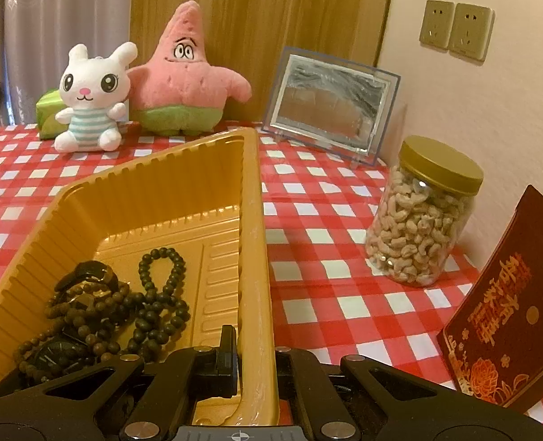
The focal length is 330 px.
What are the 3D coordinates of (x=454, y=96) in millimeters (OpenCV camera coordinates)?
(281, -194, 433)

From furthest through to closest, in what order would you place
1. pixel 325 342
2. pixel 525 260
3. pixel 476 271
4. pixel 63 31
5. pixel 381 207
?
1. pixel 63 31
2. pixel 476 271
3. pixel 381 207
4. pixel 325 342
5. pixel 525 260

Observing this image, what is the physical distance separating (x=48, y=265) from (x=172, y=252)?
3.82 inches

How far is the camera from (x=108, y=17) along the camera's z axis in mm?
1119

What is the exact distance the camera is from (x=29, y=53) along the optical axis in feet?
3.581

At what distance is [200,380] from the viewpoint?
0.079 metres

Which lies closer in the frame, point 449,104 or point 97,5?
point 449,104

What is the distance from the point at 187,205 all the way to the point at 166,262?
0.203 feet

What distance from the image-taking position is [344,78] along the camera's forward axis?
1.782ft

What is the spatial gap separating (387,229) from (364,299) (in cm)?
7.8

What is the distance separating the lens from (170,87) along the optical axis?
19.24 inches

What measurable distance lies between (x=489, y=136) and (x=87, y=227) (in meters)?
0.482

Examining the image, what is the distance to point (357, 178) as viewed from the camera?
52.9 cm

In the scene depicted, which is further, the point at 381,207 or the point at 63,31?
the point at 63,31

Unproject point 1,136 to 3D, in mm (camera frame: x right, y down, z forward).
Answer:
(-541, -192, 505)

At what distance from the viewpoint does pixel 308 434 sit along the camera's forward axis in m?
0.054

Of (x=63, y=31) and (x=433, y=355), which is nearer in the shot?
(x=433, y=355)

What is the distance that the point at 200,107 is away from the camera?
0.526 meters

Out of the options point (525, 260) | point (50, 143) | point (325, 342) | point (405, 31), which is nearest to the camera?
point (525, 260)

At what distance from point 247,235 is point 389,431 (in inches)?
4.35

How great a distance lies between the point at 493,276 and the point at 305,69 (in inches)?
18.72

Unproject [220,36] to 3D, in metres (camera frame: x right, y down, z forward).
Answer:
(-0.089, -0.352, 0.563)

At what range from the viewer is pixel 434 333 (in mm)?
284
